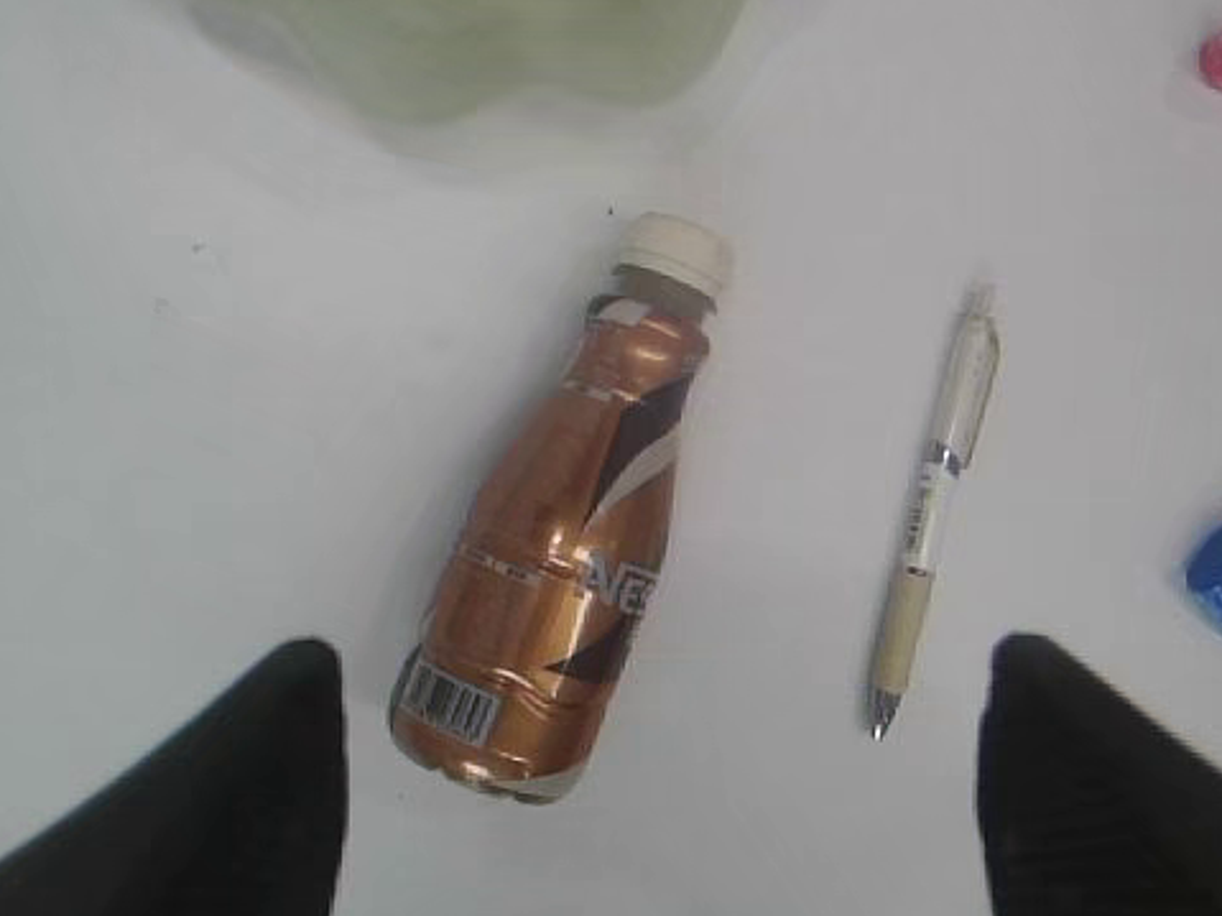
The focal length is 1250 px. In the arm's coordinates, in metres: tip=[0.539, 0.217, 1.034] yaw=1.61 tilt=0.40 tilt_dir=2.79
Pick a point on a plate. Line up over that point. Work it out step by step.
Plate: at (590, 6)
Going straight down, the gripper lands at: (524, 518)
Error right in the picture ~ 0.022 m
Error up in the picture ~ 0.152 m
Picture right, in the arm's axes = (cos(yaw), sin(yaw)) = (cos(1.61), sin(1.61)) = (-0.039, 0.999)
Picture up, in the arm's axes = (-sin(yaw), cos(yaw)) = (-0.999, -0.039)
Move = error right * picture right + error up * picture up = 0.022 * (-0.039, 0.999) + 0.152 * (-0.999, -0.039) = (-0.153, 0.016) m
Goal = tip + move = (0.539, 0.217) + (-0.153, 0.016) = (0.386, 0.233) m
Distance to move = sqrt((-0.153)**2 + 0.016**2) = 0.154 m
Lined up already (within 0.02 m)? 0.154 >= 0.02, so no
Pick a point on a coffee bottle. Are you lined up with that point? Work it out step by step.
Coffee bottle: at (559, 529)
Going straight down, the gripper lands at: (524, 518)
Error right in the picture ~ 0.009 m
Error up in the picture ~ -0.002 m
Picture right, in the arm's axes = (cos(yaw), sin(yaw)) = (cos(1.61), sin(1.61)) = (-0.039, 0.999)
Picture up, in the arm's axes = (-sin(yaw), cos(yaw)) = (-0.999, -0.039)
Move = error right * picture right + error up * picture up = 0.009 * (-0.039, 0.999) + (-0.002) * (-0.999, -0.039) = (0.002, 0.009) m
Goal = tip + move = (0.539, 0.217) + (0.002, 0.009) = (0.541, 0.226) m
Distance to move = sqrt(0.002**2 + 0.009**2) = 0.009 m
Lined up (within 0.02 m)? 0.009 < 0.02, so yes
